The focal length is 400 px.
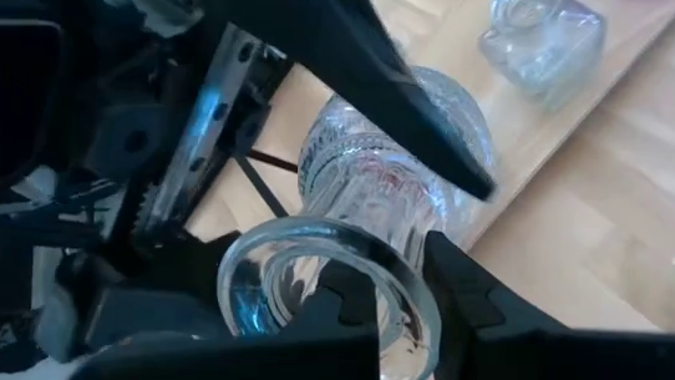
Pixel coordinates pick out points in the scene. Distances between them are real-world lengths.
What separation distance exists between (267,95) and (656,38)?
508 millimetres

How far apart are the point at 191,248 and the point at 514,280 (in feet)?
1.109

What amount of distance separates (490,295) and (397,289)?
2.3 centimetres

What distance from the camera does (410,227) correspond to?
0.110 m

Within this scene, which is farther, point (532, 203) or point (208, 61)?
point (532, 203)

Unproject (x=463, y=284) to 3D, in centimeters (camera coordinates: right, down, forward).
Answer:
(2.4, 1.8, 7.6)

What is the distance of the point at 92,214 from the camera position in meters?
0.132

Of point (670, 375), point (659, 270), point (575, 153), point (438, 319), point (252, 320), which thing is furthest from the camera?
point (575, 153)

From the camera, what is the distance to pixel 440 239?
0.327ft

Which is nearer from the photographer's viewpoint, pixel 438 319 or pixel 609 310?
pixel 438 319

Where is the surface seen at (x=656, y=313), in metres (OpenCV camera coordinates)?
(0.263, 0.102, 0.318)

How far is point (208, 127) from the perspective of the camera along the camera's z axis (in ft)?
0.434

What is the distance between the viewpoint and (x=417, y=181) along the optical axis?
0.394 ft

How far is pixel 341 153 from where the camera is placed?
0.127 meters

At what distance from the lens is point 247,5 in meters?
0.096

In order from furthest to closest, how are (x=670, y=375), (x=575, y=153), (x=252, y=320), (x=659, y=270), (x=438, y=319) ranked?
1. (x=575, y=153)
2. (x=659, y=270)
3. (x=252, y=320)
4. (x=438, y=319)
5. (x=670, y=375)

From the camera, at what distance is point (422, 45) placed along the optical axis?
509 millimetres

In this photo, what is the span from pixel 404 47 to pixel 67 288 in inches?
18.95

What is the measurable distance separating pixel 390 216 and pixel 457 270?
32mm

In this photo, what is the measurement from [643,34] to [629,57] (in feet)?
0.073

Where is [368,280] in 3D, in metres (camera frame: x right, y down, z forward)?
(0.006, 0.018, 0.079)

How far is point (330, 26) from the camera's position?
0.308 ft
